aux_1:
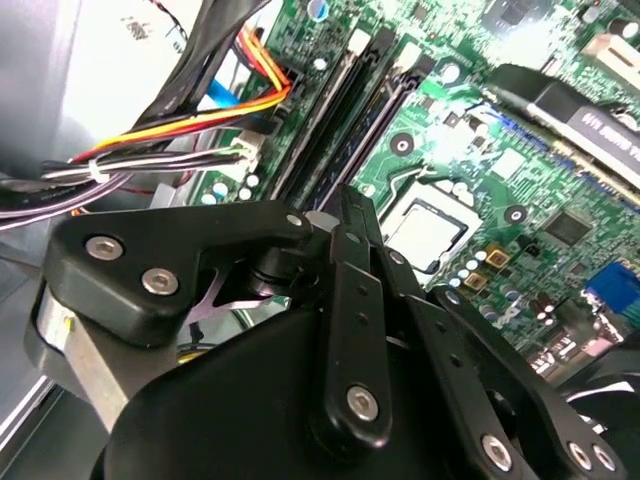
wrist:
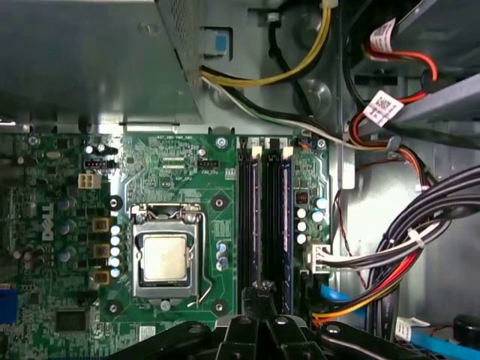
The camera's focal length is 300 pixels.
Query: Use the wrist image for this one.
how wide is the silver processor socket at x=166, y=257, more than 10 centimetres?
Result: No.
